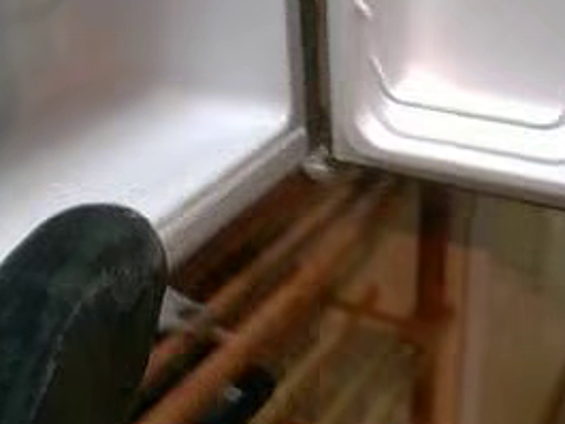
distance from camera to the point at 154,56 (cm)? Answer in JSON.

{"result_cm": 56.9}

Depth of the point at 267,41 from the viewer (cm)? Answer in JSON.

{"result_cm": 50.6}

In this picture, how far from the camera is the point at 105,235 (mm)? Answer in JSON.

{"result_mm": 87}

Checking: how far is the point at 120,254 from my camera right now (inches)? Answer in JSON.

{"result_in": 3.4}

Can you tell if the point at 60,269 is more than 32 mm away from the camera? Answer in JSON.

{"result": true}

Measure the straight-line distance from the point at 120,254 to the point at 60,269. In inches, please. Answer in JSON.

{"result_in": 0.4}

